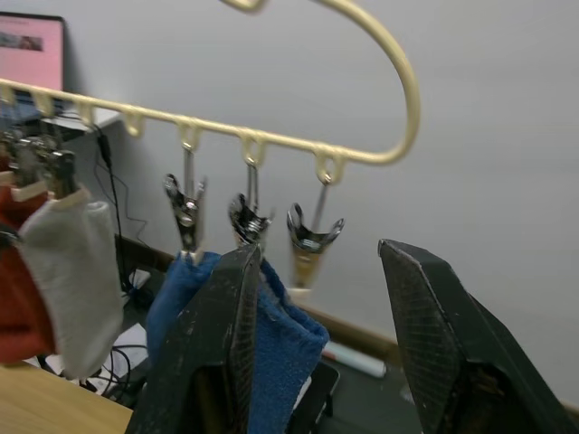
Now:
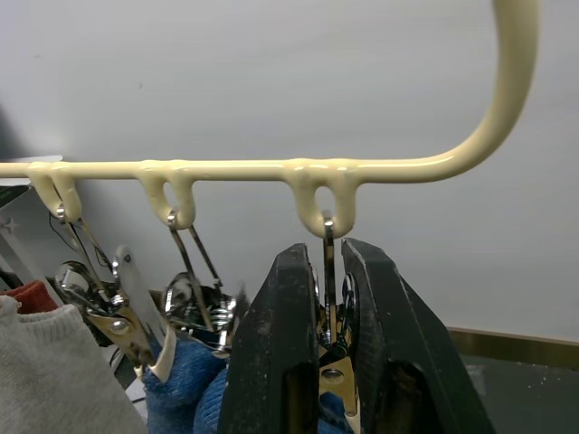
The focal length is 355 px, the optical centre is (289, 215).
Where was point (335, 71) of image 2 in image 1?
[376, 92]
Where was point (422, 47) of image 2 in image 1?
[457, 87]
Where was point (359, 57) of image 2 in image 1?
[400, 84]
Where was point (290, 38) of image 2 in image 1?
[343, 54]
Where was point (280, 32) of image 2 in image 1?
[335, 46]
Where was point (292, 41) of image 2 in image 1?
[344, 57]
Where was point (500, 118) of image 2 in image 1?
moved
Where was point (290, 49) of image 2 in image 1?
[341, 63]
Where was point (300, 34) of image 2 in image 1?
[353, 53]
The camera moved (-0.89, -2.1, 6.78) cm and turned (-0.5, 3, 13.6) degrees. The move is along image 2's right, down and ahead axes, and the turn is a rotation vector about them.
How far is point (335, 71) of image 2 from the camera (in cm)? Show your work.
Same point in image 1: (376, 92)
Lens distortion: small
Without the rotation = (376, 92) rotated by (0.5, -3, -13.6) degrees = (326, 75)
Disparity in x = 326 − 335 = -9 px, too small to triangulate
Estimated depth ≈ 61.7 cm
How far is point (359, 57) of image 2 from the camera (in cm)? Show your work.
Same point in image 1: (400, 84)
Lens distortion: small
Without the rotation = (400, 84) rotated by (0.5, -3, -13.6) degrees = (347, 62)
Disparity in x = 347 − 359 = -12 px
Pixels from centre = 347 − 289 = 58 px
Depth = (focal length × move right − pixels from centre × move ahead) / disparity = (355 × (-0.89) − 58 × 6.78) / (-12) = (-315.95 − 393.24) / (-12) = -709.19 / (-12) = 59.1 cm
